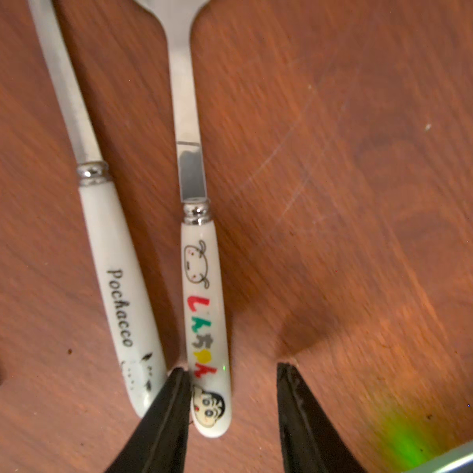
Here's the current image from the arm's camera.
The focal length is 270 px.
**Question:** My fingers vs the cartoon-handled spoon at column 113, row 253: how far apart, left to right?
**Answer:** Left by 3.6 centimetres

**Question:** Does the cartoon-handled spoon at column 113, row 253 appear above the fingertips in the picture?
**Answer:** Yes

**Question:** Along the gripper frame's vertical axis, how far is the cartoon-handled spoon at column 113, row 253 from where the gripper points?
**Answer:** Up by 5.0 centimetres

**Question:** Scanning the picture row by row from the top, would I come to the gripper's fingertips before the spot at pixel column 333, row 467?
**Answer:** Yes

